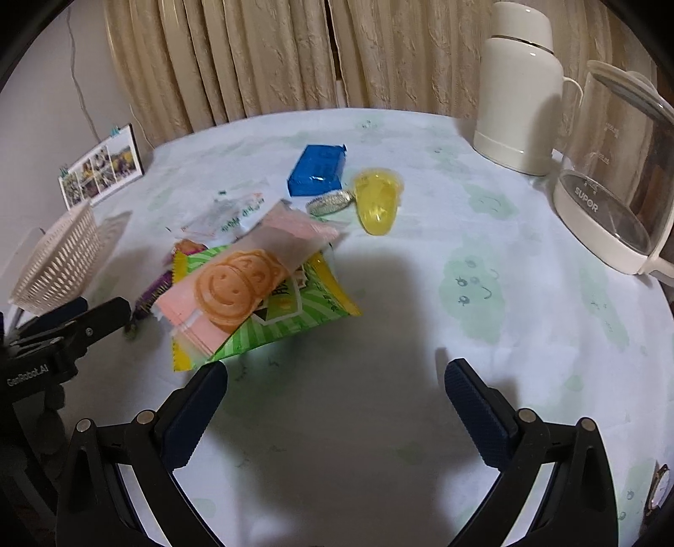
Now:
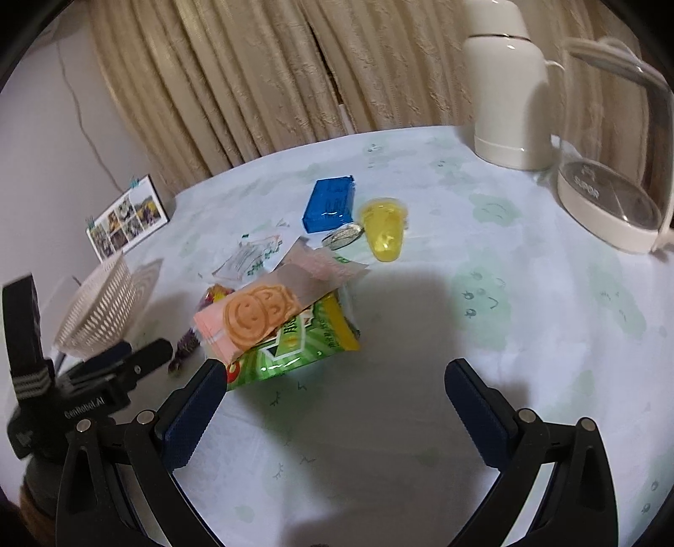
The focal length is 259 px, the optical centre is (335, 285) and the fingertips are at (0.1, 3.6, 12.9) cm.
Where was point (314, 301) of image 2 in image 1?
[301, 264]
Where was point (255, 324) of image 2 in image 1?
[237, 298]
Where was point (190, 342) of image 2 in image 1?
[148, 301]
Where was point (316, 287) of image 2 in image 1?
[299, 250]
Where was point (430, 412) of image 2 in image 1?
[413, 403]
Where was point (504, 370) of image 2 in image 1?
[497, 365]
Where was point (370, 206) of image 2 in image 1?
[366, 174]
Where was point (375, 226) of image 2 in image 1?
[368, 196]
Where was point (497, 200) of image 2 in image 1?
[493, 194]
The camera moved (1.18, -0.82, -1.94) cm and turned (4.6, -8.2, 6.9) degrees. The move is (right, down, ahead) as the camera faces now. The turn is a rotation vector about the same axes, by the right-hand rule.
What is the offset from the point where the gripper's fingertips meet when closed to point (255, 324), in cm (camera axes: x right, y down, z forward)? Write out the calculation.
Match in image 1: (237, 298)
Lens distortion: too large to triangulate
Depth ≈ 13.8 cm
Right of the camera ≈ -4.5 cm
Down from the camera ≈ 2.2 cm
From the fingertips = (right, down, depth) − fingertips = (-4.5, 2.2, 13.8) − (0.1, 3.6, 12.9) = (-4.6, -1.4, 0.9) cm
Between the fingers? maybe
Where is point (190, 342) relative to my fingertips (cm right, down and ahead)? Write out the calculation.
Match in image 1: (148, 301)
Lens distortion: too large to triangulate
Depth ≈ 20.1 cm
Right of the camera ≈ -12.9 cm
Down from the camera ≈ 5.1 cm
From the fingertips = (right, down, depth) − fingertips = (-12.9, 5.1, 20.1) − (0.1, 3.6, 12.9) = (-13.0, 1.5, 7.2) cm
Between the fingers? no
